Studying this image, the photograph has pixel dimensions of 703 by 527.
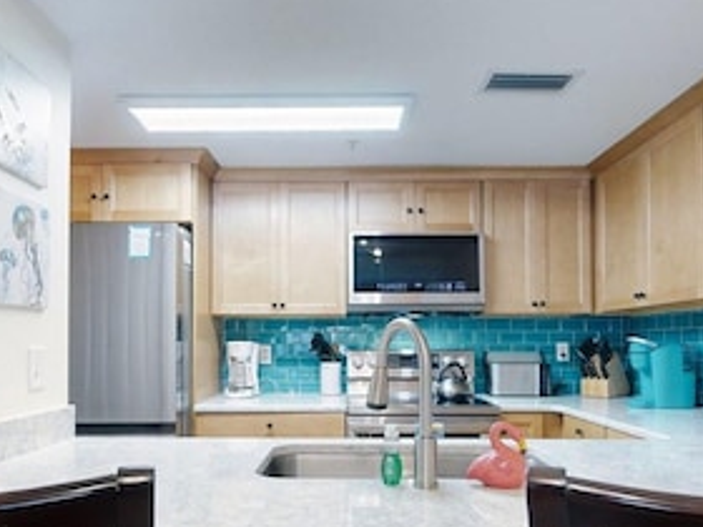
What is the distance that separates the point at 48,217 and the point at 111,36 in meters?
0.58

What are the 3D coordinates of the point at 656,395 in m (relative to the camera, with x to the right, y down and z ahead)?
(1.45, 0.63, 3.09)

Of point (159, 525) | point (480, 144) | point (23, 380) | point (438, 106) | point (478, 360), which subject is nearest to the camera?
point (159, 525)

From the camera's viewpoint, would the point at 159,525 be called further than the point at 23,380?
No

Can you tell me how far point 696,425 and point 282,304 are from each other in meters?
2.20

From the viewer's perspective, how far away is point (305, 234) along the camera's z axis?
3.85 meters

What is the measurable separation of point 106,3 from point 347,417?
79.4 inches

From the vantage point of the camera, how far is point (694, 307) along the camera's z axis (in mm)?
2953

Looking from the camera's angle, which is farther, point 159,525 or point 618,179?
point 618,179

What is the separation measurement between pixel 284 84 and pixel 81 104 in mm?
852

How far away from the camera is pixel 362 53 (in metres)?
2.33

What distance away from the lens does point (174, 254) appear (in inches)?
129

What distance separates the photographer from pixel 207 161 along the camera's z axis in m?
3.67

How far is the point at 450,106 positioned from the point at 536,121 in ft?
1.43

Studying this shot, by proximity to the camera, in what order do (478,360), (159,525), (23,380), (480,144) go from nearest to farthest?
(159,525)
(23,380)
(480,144)
(478,360)

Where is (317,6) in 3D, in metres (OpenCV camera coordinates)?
(-0.08, -0.70, 2.04)

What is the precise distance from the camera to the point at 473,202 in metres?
3.81

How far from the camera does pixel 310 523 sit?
43.2 inches

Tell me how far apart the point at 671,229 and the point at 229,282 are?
2269 mm

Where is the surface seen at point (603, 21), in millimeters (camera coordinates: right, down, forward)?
(753, -704, 2062)

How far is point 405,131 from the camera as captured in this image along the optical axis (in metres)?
3.15

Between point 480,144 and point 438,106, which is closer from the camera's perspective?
point 438,106

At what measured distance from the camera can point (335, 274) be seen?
3.82 meters
